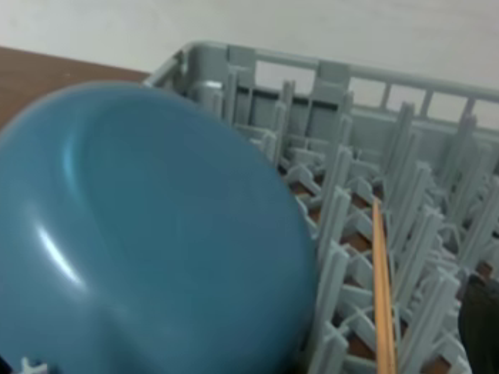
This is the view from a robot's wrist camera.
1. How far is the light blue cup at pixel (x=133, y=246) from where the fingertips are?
approx. 102 mm
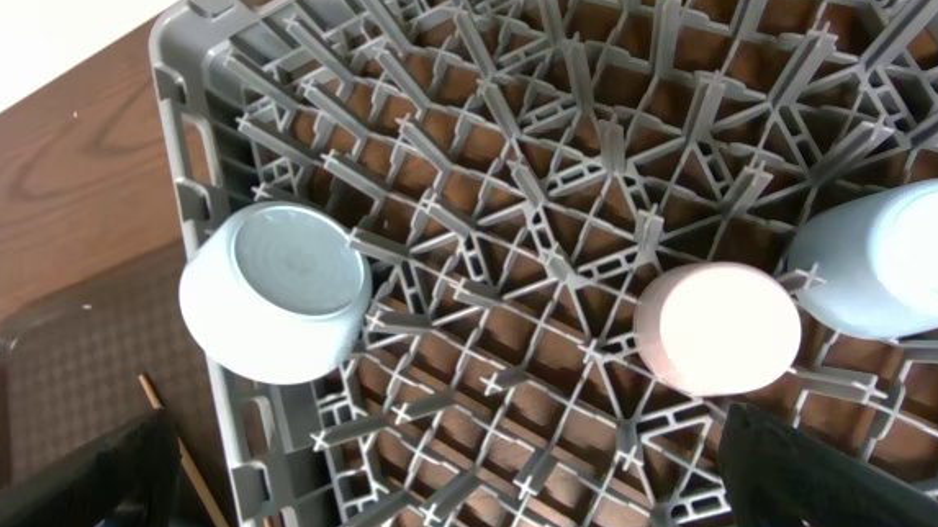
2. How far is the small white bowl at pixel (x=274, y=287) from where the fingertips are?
approx. 225 mm
